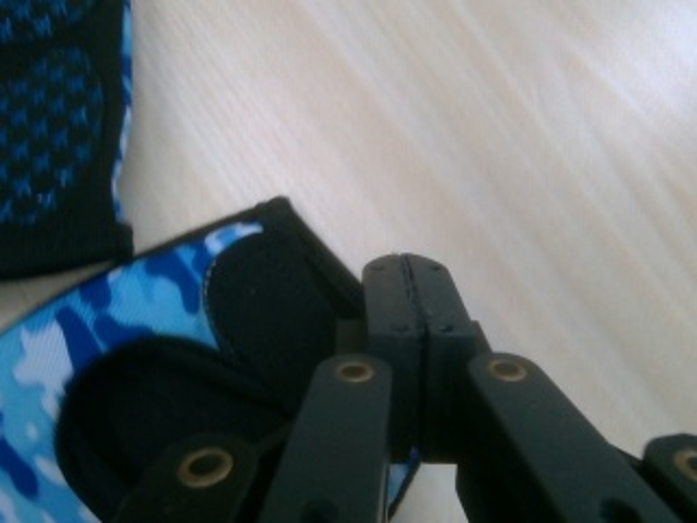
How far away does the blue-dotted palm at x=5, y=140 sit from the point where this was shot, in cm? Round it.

Approximately 12 cm.

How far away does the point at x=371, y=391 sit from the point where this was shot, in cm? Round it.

Approximately 7 cm.

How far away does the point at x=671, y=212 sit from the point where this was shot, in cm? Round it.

Approximately 14 cm.

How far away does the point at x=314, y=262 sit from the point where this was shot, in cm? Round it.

Approximately 10 cm.

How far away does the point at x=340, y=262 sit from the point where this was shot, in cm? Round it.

Approximately 12 cm.

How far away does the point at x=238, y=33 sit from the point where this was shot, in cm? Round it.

Approximately 14 cm.

